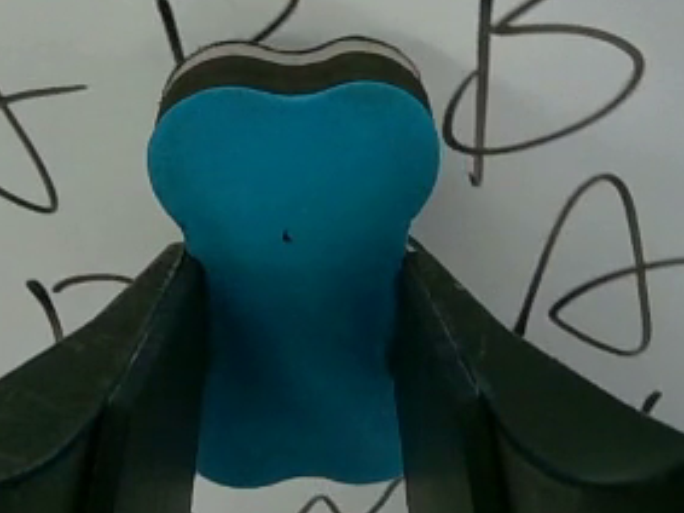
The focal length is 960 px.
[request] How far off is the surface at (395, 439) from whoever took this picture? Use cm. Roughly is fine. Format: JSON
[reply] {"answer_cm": 15}
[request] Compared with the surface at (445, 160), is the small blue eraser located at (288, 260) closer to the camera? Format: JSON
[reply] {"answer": true}
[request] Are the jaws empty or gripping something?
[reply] gripping something
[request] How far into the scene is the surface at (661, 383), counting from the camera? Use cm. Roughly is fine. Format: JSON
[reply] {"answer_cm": 20}
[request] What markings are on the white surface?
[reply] It has dark handwritten letters and curved strokes on it.
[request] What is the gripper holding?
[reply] a blue eraser
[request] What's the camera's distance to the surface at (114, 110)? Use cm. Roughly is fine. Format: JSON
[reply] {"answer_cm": 16}
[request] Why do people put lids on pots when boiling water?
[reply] A lid traps heat, so the water boils faster.
